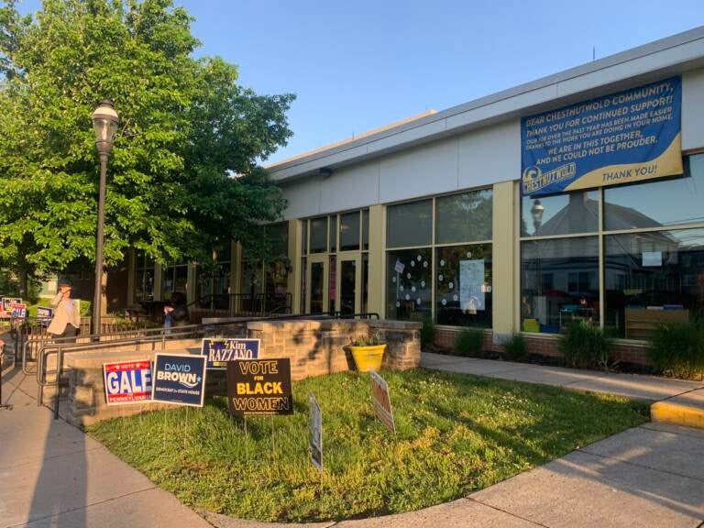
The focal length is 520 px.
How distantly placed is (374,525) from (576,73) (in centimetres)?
961

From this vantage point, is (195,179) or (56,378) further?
(195,179)

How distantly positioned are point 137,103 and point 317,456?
33.0 ft

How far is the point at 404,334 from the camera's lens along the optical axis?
9.56 meters

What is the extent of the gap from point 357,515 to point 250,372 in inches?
87.9

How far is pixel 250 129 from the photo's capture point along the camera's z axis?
15.1 meters

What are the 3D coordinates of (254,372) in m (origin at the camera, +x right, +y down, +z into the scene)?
(-1.06, 1.18, 5.65)

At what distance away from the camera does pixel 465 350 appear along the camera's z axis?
11664 mm

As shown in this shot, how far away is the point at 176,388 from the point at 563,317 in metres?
7.94

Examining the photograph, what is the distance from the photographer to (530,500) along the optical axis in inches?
159

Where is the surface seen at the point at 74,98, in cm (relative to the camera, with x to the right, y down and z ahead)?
(-610, -364, 1148)

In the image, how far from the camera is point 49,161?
37.7 feet

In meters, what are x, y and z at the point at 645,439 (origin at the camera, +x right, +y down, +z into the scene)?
(3.09, 1.84, 5.48)

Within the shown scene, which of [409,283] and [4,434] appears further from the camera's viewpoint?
[409,283]

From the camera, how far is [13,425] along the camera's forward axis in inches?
269

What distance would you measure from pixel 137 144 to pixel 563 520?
1134 cm

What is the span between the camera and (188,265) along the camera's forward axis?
21656 millimetres

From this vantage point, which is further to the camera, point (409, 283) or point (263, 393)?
point (409, 283)

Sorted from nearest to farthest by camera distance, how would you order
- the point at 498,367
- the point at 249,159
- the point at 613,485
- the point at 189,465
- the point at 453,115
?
the point at 613,485, the point at 189,465, the point at 498,367, the point at 453,115, the point at 249,159

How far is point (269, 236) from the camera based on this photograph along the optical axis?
17797mm

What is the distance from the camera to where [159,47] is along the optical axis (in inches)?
590

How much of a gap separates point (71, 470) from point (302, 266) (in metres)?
12.7

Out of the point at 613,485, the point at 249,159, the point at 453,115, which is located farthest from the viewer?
the point at 249,159
